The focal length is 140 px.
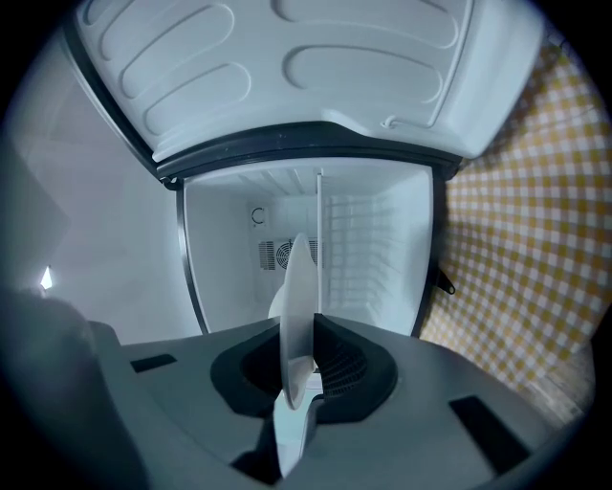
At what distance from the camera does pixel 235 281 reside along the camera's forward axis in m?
0.354

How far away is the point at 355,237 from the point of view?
1.291ft

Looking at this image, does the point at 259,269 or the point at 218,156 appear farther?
the point at 259,269

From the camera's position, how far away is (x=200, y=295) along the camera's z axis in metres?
0.239

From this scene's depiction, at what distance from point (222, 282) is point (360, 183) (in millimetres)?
365

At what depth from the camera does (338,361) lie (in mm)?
68

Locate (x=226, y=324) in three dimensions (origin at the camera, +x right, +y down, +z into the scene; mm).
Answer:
(-190, 194, 298)

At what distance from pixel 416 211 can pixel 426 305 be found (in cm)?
17.1

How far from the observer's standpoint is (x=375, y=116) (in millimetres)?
84

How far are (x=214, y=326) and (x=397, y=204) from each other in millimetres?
471

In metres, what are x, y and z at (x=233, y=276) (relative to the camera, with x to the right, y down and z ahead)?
(-0.184, 0.082, 0.347)

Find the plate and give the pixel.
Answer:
(297, 288)

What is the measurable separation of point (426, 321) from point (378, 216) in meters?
0.271

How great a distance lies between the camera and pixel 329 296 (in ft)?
1.416

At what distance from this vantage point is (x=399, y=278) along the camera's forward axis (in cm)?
27.0

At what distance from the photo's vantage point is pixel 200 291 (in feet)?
0.786

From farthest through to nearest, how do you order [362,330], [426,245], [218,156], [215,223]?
[215,223] > [426,245] > [218,156] > [362,330]

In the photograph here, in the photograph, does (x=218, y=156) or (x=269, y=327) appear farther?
(x=218, y=156)
